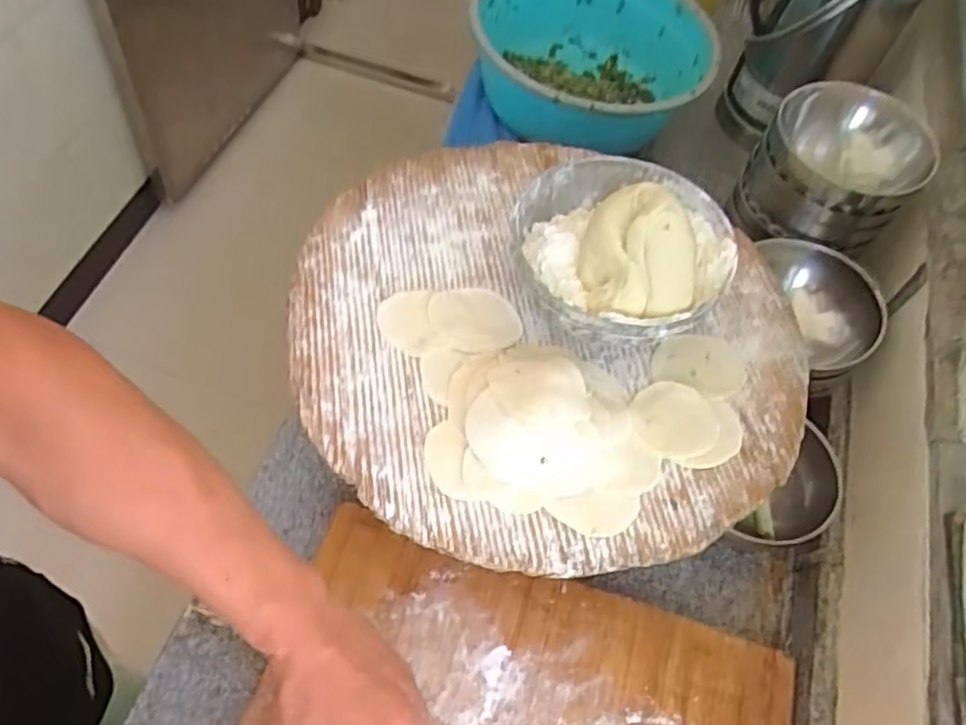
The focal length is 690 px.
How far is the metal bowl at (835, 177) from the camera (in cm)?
66.6
